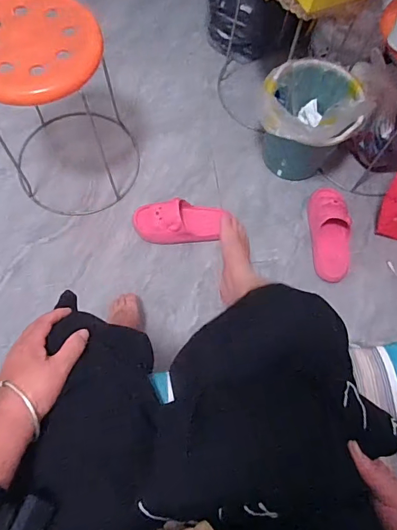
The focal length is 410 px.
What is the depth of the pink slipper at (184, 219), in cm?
109.7
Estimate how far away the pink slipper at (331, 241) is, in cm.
110.7
